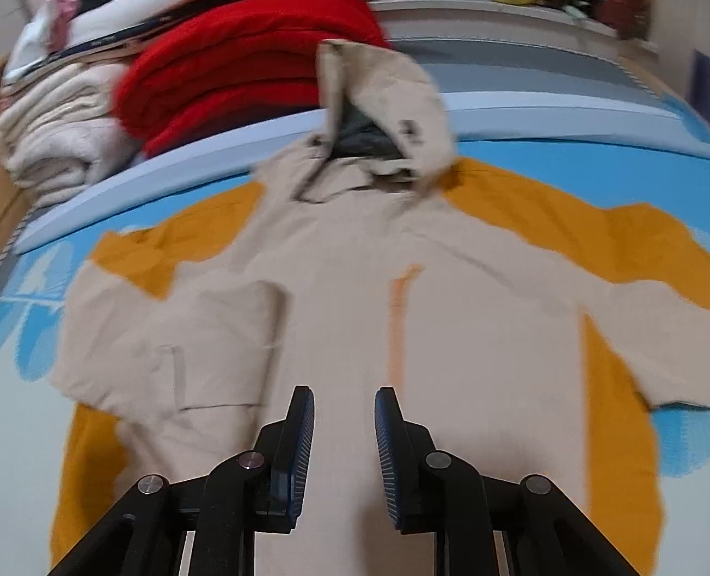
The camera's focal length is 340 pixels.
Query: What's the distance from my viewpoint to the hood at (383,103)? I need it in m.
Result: Estimated at 0.442 metres.
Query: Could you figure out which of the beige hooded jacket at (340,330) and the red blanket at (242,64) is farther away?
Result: It would be the red blanket.
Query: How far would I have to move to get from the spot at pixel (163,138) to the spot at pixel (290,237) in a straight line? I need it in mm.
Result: Around 465 millimetres, point to point.
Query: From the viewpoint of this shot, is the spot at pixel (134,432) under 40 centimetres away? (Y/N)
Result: Y
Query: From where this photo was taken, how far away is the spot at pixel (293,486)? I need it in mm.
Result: 69 millimetres, roughly.
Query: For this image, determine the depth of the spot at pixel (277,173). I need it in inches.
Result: That's 15.4 inches.
